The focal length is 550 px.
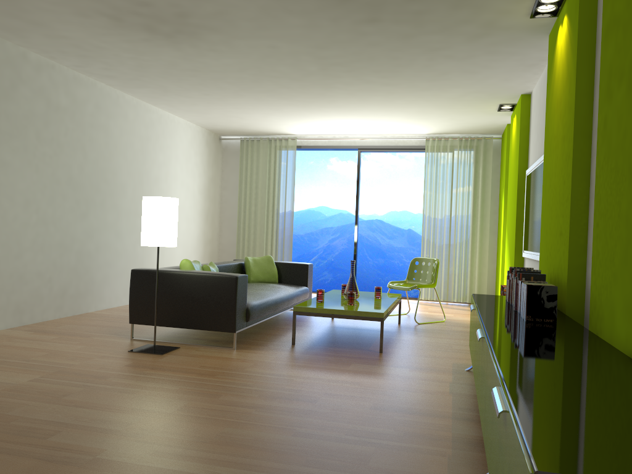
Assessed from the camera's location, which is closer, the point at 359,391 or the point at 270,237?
the point at 359,391

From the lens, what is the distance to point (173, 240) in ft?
14.5

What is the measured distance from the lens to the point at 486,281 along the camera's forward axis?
330 inches

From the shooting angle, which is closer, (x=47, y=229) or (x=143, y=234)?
(x=143, y=234)

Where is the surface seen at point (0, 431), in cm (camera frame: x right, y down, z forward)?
(-150, 92, 261)

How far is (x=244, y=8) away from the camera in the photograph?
4.04 meters

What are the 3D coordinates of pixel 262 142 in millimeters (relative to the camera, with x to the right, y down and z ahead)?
(-906, -1608, 9287)

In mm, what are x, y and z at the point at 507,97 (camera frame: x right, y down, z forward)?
(2183, -1585, 6234)

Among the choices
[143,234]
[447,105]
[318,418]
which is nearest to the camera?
[318,418]

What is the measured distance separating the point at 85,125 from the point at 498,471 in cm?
575

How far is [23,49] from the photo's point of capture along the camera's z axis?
5152mm

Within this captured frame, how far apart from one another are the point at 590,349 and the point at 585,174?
4.60 ft

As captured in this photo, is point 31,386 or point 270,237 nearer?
point 31,386

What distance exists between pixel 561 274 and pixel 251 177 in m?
6.63

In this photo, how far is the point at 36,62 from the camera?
17.4ft

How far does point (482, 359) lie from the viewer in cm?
255

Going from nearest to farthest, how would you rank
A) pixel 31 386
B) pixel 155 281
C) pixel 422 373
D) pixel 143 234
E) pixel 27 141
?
1. pixel 31 386
2. pixel 422 373
3. pixel 143 234
4. pixel 155 281
5. pixel 27 141

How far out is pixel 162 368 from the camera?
12.7 feet

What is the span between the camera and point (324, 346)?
4.87 metres

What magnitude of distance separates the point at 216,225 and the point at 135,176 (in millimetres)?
2589

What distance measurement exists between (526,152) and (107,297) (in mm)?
5130

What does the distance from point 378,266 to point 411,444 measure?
12543 mm

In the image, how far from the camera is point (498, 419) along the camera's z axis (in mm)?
1659
